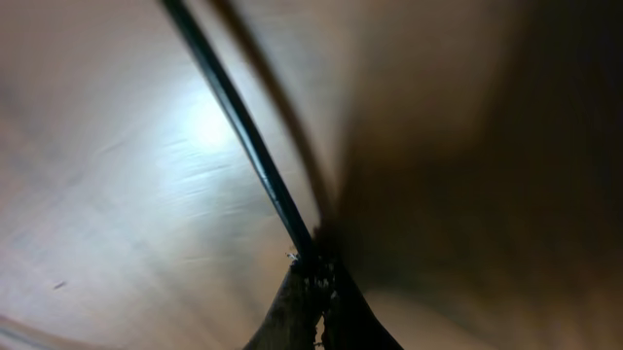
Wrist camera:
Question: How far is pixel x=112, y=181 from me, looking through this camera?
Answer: 8.9 centimeters

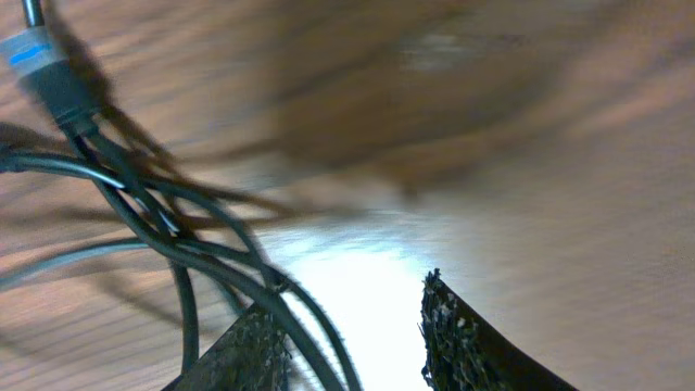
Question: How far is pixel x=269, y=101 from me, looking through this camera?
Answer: 12.5 centimeters

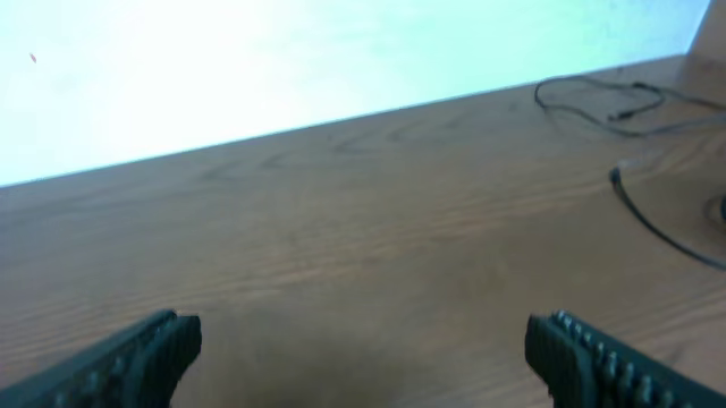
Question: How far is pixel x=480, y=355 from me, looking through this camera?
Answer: 29.4 centimeters

